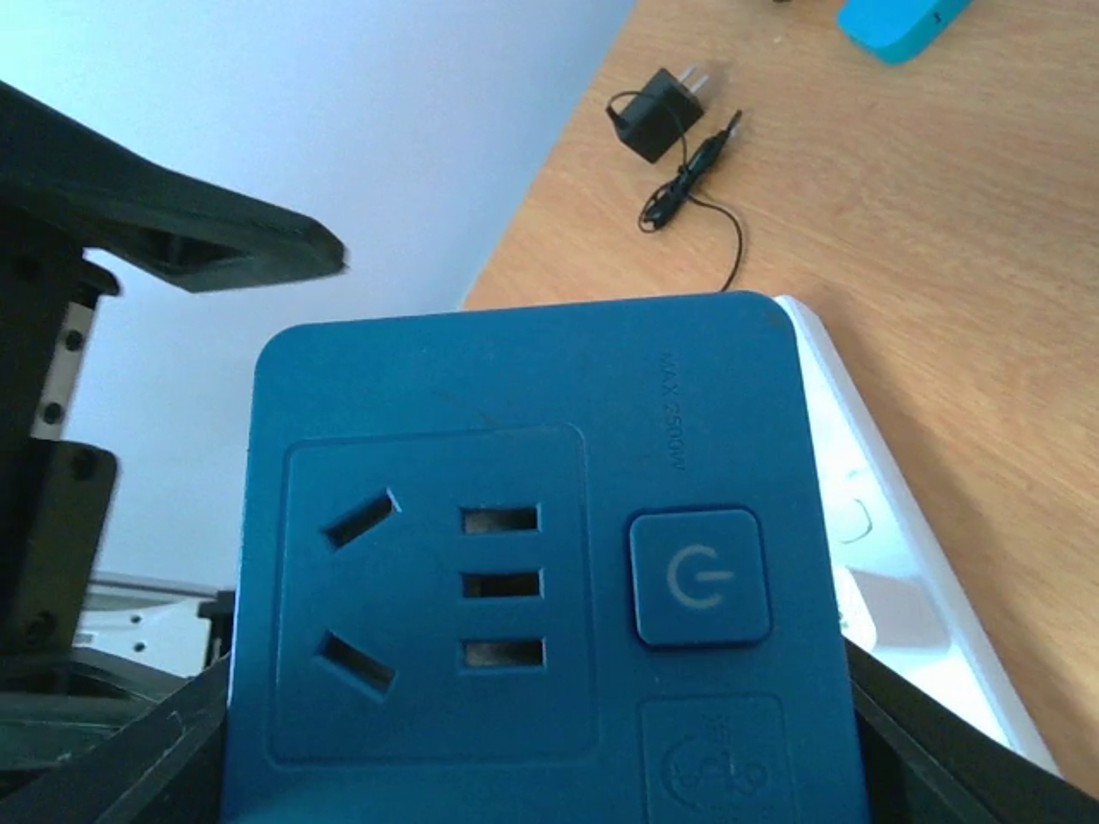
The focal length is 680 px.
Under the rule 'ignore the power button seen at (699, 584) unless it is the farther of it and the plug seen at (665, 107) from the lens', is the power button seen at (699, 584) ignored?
yes
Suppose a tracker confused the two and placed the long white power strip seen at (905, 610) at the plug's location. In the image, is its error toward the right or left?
left
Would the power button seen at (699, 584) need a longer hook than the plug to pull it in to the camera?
no
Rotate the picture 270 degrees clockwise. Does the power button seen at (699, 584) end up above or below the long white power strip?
below
